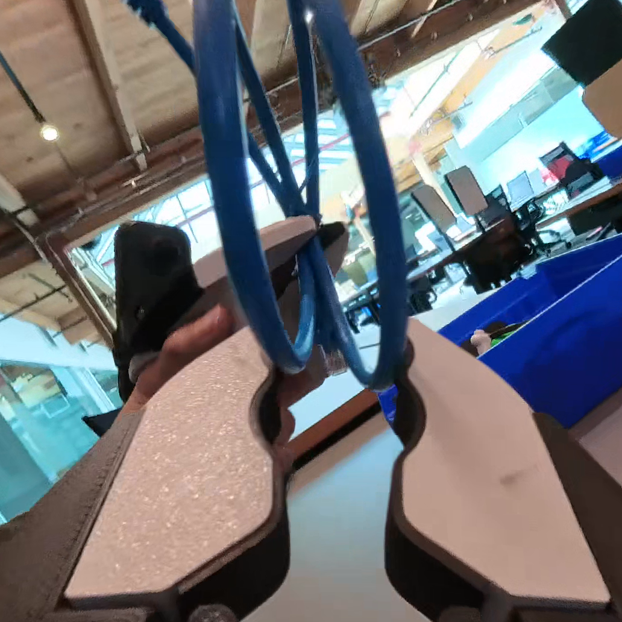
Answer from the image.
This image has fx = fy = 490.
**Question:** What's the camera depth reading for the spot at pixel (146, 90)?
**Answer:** around 4705 mm

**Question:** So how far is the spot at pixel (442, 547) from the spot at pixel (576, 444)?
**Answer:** around 35 mm

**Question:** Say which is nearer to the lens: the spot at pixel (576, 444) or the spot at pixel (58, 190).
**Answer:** the spot at pixel (576, 444)

